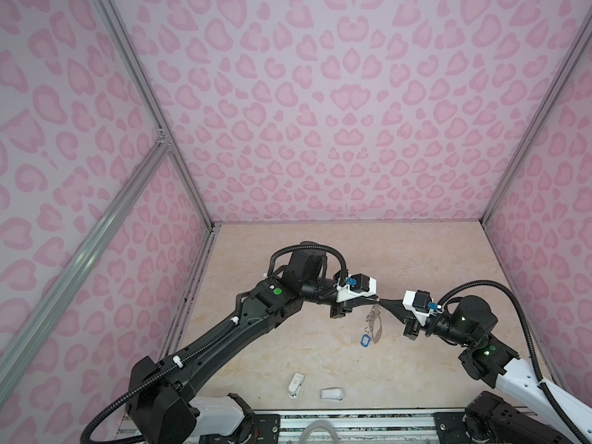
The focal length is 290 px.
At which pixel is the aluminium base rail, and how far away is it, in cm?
(380, 436), 74.3 cm
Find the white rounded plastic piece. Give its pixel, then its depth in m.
(330, 394), 0.786 m
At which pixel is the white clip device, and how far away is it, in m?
(295, 386), 0.784 m
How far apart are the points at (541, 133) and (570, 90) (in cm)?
13.4
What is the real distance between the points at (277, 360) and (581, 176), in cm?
101.2
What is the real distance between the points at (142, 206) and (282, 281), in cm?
57.3
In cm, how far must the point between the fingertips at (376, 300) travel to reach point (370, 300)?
2.8
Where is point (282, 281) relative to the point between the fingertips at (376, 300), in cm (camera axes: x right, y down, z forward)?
-20.1, -5.3, -8.0
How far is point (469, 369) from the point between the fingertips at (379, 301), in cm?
22.4
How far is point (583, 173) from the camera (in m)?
0.788
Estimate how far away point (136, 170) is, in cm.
81.7
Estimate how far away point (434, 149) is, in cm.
101.1
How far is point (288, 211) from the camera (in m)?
1.219
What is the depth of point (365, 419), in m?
0.776
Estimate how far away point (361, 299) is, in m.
0.625
